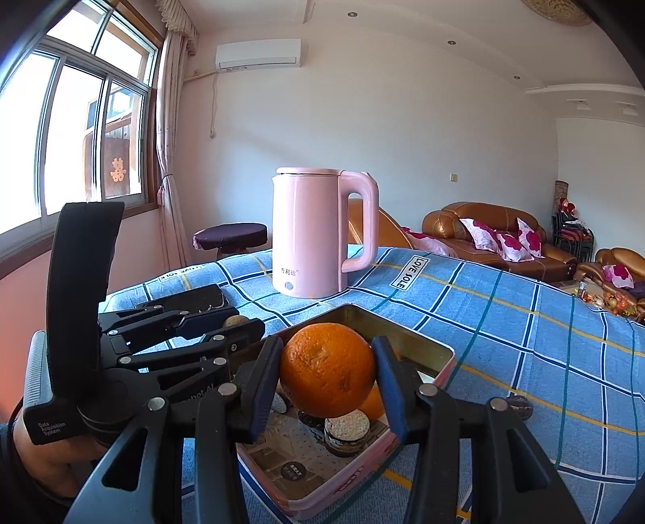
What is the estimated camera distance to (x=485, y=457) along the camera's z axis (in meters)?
0.045

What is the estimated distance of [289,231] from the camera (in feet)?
1.299

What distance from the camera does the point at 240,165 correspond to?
6.594 feet

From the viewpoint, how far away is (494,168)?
2355 mm

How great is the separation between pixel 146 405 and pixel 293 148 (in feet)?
7.684

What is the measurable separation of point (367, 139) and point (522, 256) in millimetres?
1932

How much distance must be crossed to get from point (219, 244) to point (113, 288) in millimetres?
869

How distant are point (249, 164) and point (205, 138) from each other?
1.729 feet

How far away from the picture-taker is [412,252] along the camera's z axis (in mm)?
475

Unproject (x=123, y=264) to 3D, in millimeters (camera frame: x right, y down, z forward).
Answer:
(-1428, -91, 1323)

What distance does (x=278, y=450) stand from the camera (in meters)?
0.160

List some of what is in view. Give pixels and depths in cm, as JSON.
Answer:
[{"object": "large orange", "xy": [327, 370], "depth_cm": 9.6}]

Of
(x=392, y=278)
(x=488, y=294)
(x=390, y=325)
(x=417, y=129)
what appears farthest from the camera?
(x=417, y=129)

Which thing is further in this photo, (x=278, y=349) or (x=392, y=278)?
(x=392, y=278)

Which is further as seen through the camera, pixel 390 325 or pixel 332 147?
pixel 332 147

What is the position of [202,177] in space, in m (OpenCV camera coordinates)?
(-1.144, -0.933, 1.975)

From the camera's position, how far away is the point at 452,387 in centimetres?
21.6

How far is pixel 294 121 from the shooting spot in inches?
76.44
